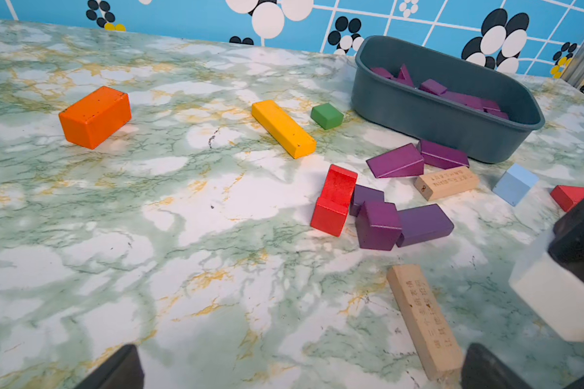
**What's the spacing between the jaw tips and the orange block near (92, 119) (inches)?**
11.6in

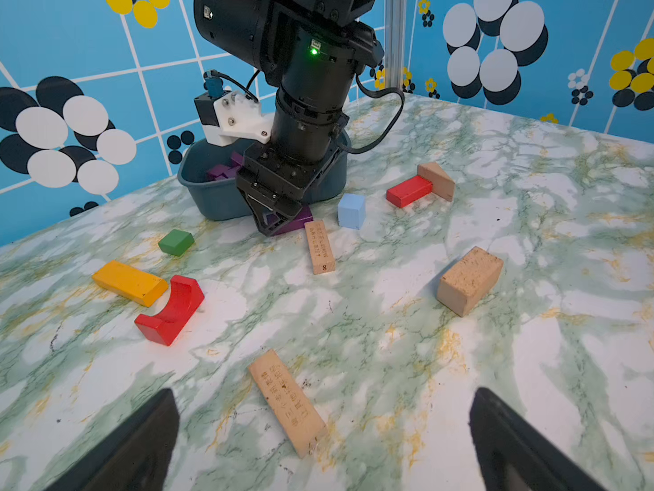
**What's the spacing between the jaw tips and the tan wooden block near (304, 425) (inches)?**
5.5in

